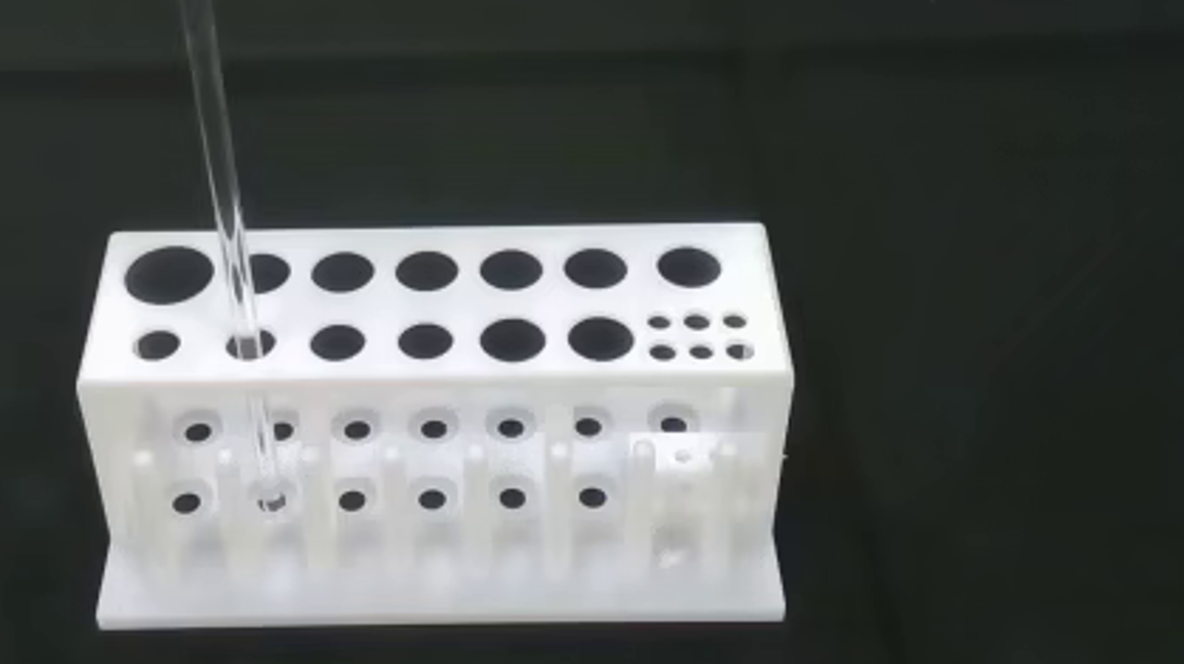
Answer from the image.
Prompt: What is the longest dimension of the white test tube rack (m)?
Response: 0.226

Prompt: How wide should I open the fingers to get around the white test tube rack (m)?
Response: 0.131

